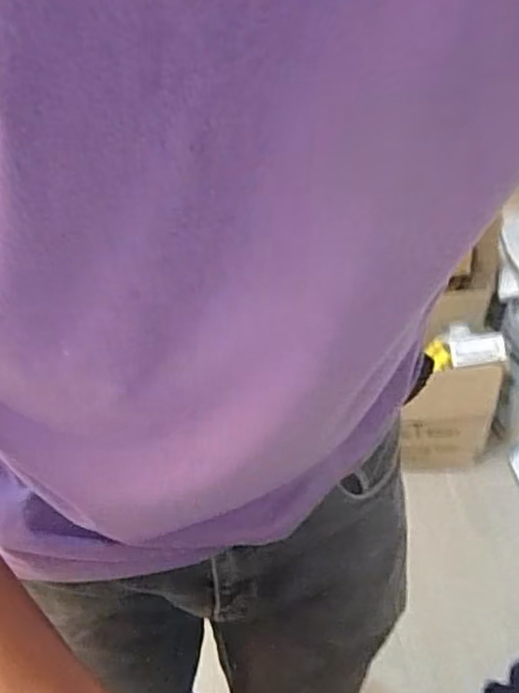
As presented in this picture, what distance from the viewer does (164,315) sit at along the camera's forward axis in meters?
0.235

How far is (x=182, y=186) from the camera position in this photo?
0.199 meters

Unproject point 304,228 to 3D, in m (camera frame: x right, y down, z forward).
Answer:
(0.012, -0.033, 0.215)

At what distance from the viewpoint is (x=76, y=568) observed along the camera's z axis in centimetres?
41.2

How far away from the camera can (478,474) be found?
1.587 m

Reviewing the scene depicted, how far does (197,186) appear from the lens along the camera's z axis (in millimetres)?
200

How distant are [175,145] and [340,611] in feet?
1.396

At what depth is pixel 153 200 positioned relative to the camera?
19.9cm

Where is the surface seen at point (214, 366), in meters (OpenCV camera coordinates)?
(-0.018, 0.009, 0.256)

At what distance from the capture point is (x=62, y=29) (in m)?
0.153

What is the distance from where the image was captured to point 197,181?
0.653 feet

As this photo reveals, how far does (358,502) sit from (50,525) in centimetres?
22.8

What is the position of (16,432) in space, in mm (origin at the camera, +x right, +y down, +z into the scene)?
(-120, 42, 314)

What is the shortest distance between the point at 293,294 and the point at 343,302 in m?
0.017

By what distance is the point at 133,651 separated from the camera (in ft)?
1.555
